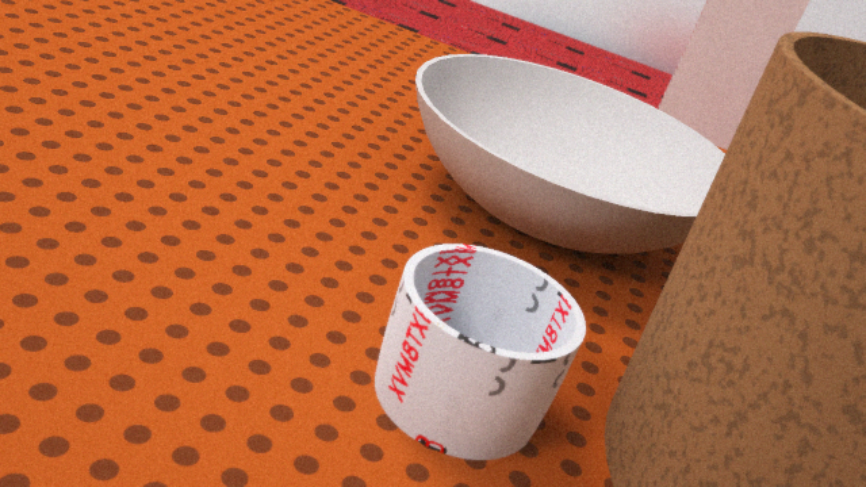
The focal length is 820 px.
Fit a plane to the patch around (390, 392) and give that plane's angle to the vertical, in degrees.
4 degrees
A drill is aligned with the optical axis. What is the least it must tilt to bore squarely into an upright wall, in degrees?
29 degrees
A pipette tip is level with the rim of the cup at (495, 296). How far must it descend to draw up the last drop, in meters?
0.04 metres
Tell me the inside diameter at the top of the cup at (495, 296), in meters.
0.06 metres
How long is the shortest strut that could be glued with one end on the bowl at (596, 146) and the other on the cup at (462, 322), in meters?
0.06 metres
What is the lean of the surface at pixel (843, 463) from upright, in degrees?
2 degrees
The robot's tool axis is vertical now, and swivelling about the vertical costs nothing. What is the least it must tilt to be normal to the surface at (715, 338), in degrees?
88 degrees
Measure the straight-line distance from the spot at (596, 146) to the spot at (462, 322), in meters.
0.23 metres
